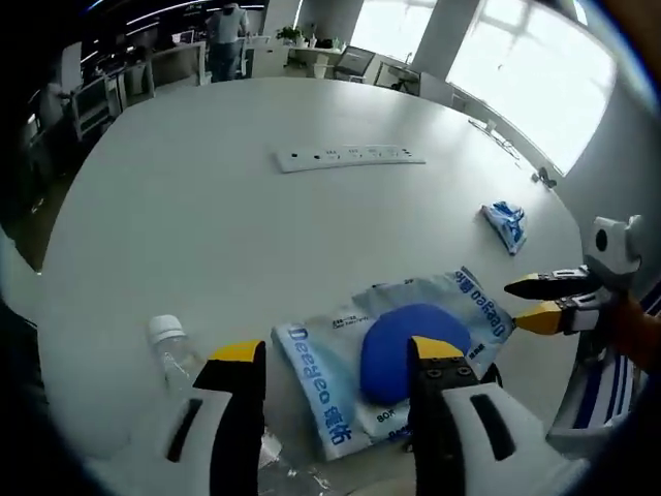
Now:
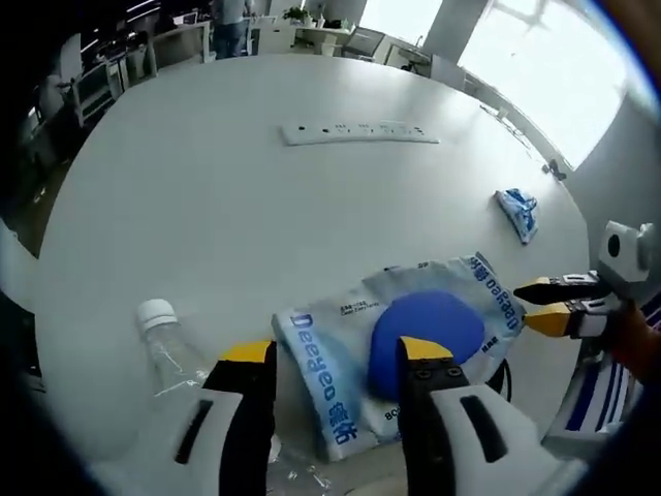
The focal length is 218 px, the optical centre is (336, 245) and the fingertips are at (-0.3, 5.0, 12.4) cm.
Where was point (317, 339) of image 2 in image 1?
[312, 349]
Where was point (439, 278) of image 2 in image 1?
[424, 292]
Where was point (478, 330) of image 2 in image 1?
[464, 338]
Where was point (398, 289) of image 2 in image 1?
[385, 304]
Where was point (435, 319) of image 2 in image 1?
[421, 330]
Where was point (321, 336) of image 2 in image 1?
[315, 347]
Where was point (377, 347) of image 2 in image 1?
[368, 356]
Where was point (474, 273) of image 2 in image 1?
[459, 286]
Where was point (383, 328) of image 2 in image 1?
[373, 339]
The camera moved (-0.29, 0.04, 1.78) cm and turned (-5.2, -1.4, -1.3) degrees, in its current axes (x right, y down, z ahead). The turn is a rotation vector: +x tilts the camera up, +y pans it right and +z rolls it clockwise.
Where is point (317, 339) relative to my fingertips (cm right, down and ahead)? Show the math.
Same point in image 1: (312, 349)
Lens distortion: too large to triangulate
Estimated depth ≈ 12.7 cm
Right of the camera ≈ -1.2 cm
Down from the camera ≈ 5.8 cm
Offset = (right, down, depth) - fingertips = (-1.2, 5.8, 12.7) - (-0.3, 5.0, 12.4) = (-0.9, 0.8, 0.3) cm
Between the fingers? yes
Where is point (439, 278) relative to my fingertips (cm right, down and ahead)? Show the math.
Same point in image 1: (424, 292)
Lens distortion: too large to triangulate
Estimated depth ≈ 17.8 cm
Right of the camera ≈ 9.2 cm
Down from the camera ≈ 2.9 cm
Offset = (right, down, depth) - fingertips = (9.2, 2.9, 17.8) - (-0.3, 5.0, 12.4) = (9.5, -2.1, 5.4) cm
Between the fingers? no
